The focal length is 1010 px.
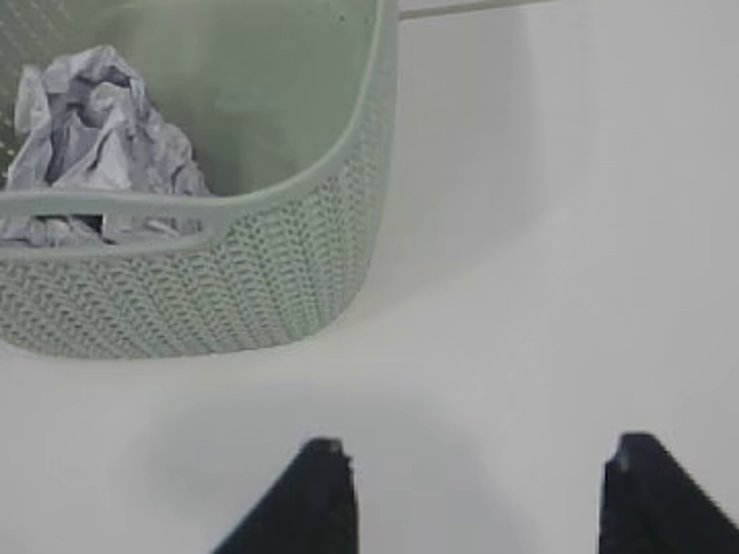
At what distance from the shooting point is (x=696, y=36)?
393 mm

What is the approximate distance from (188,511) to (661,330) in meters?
0.156

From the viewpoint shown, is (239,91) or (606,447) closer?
(606,447)

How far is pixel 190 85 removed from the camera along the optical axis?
405 mm

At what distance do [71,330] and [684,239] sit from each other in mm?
198

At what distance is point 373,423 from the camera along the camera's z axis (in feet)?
1.029

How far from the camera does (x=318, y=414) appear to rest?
1.044ft

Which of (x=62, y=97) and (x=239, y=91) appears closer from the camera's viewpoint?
(x=62, y=97)

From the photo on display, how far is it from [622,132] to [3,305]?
217 millimetres

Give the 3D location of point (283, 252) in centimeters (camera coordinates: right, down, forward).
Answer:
(-2.3, -0.7, 27.3)

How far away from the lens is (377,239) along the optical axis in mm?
354

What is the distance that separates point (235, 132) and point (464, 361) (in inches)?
5.18

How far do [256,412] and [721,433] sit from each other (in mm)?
143

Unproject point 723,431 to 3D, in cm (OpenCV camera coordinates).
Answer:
(10.6, 4.7, 29.6)

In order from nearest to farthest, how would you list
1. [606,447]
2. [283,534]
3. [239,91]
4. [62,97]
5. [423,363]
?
[283,534]
[606,447]
[423,363]
[62,97]
[239,91]

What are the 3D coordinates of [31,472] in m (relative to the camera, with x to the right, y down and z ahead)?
(-0.100, 0.059, 0.320)

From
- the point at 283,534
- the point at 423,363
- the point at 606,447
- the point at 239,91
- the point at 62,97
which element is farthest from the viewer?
the point at 239,91

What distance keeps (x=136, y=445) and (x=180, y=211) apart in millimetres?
100

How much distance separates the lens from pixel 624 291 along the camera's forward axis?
32.9 centimetres

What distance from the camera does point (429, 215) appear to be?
358 millimetres

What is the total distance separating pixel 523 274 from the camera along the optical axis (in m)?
0.338

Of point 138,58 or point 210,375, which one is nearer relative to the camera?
point 210,375

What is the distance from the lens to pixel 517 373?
0.317 m
